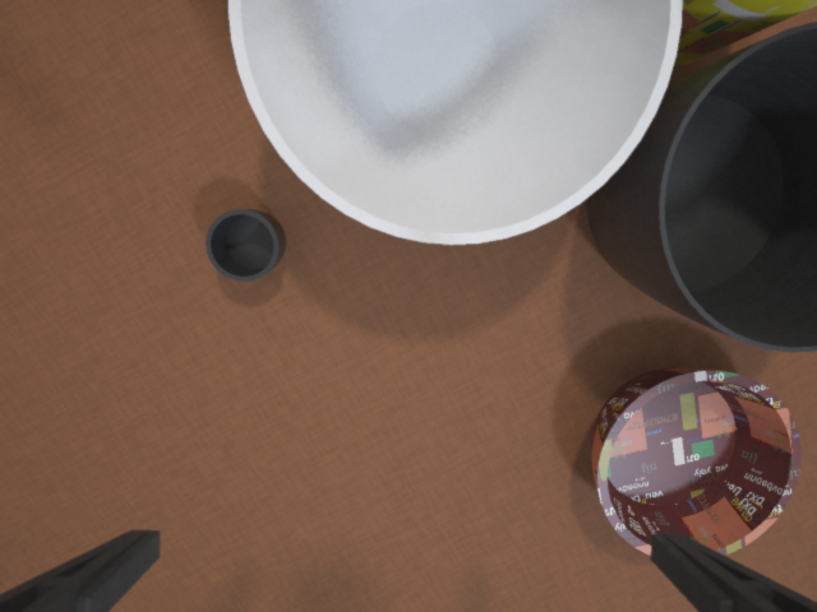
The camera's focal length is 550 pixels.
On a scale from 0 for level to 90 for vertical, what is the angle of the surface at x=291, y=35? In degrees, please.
61

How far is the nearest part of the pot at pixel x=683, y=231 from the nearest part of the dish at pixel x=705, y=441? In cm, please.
2.6

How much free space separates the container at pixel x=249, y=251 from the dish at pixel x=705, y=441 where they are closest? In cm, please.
17.5

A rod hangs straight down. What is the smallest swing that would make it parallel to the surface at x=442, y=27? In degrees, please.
90

